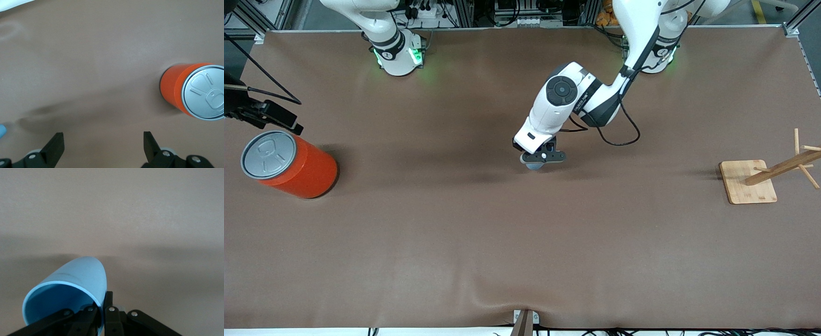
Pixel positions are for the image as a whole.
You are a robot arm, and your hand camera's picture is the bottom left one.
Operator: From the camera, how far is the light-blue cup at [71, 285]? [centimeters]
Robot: Its depth is about 11.6cm.
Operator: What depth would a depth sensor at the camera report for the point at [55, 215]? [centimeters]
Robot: Close to 25.6cm.
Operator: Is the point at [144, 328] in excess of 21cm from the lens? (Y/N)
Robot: N
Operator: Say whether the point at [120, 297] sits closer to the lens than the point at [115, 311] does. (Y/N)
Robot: N
